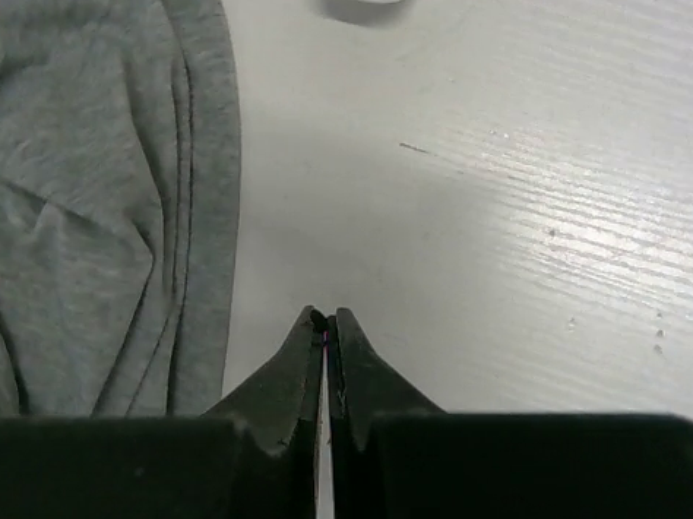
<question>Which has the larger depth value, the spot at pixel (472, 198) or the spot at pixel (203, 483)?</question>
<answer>spot at pixel (472, 198)</answer>
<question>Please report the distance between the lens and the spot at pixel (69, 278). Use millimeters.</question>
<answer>173</answer>
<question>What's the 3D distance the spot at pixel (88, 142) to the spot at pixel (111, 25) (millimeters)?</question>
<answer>45</answer>
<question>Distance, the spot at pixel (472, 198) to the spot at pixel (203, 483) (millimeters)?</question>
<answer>164</answer>
